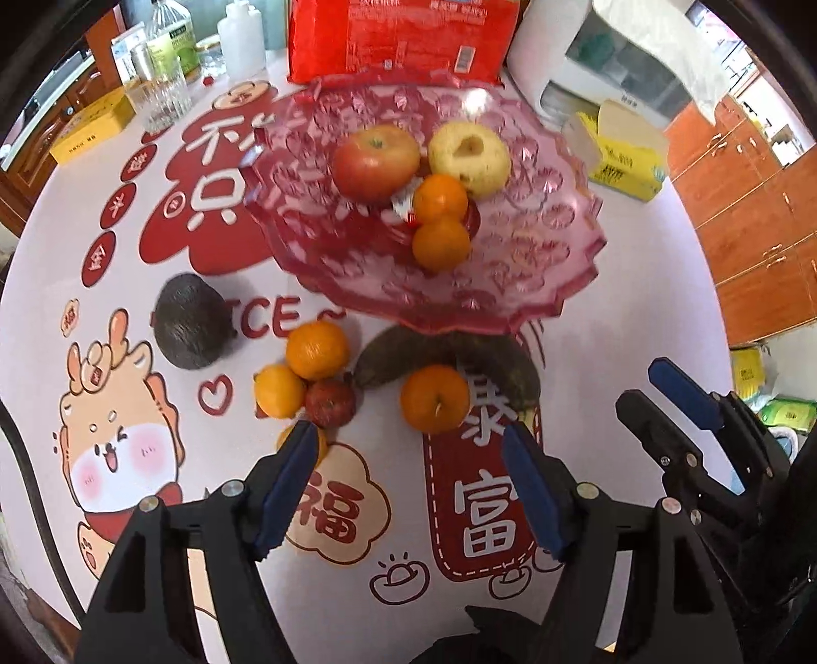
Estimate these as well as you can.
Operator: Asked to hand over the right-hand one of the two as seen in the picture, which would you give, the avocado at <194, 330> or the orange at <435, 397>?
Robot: the orange
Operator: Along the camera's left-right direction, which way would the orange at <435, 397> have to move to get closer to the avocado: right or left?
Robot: left
